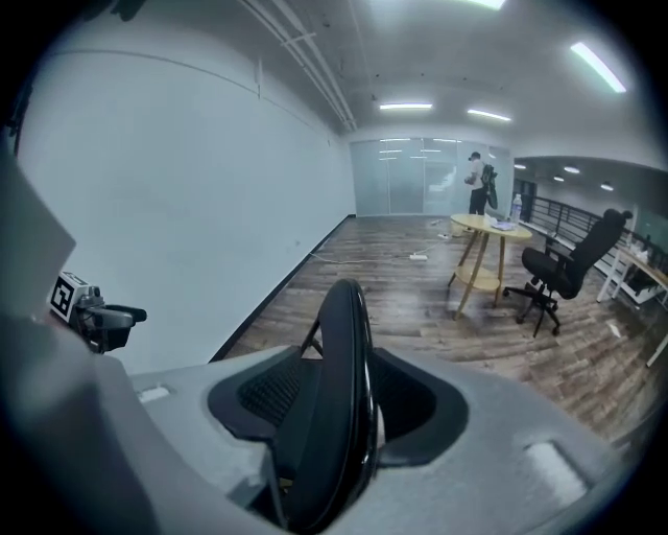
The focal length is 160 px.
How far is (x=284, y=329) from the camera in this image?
1.157 m

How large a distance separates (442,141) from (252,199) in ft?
16.220

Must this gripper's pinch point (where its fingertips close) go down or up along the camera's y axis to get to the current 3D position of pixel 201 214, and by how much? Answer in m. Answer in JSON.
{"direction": "up", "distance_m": 0.406}

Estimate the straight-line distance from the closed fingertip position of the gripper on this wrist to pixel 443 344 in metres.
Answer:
1.146

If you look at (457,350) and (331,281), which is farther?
(331,281)

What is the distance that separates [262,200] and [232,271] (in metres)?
0.727

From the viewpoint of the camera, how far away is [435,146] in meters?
3.220

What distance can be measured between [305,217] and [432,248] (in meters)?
1.945

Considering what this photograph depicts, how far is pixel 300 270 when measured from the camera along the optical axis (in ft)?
6.575

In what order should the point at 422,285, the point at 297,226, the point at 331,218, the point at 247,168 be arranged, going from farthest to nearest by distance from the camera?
the point at 331,218, the point at 297,226, the point at 422,285, the point at 247,168

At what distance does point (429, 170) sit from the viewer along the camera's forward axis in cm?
358.4

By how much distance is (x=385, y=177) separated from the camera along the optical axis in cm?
402.1

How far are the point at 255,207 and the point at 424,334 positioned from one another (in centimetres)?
170.4

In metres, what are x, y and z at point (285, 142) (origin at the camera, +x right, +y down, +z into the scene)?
(-0.623, -1.546, 1.576)

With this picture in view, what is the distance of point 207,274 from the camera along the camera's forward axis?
87.1 centimetres

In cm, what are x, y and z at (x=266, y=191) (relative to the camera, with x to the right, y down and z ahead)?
(-68.4, -75.9, 138.4)

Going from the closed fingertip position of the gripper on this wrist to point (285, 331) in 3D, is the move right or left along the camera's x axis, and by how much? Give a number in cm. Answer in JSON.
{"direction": "left", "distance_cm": 38.6}

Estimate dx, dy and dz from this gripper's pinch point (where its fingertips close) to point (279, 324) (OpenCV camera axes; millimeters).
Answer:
(-461, 400, 1105)

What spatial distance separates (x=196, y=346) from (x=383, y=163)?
516.0cm

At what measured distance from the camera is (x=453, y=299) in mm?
1215

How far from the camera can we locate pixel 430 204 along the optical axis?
3984 millimetres

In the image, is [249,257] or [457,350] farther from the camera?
[249,257]

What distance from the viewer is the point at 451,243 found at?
2.249m

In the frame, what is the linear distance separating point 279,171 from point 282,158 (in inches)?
8.25

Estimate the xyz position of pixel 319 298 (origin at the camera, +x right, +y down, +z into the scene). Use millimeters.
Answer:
(-155, 275, 1461)

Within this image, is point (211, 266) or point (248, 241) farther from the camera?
point (248, 241)

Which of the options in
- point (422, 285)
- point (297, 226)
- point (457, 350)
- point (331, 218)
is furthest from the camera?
point (331, 218)
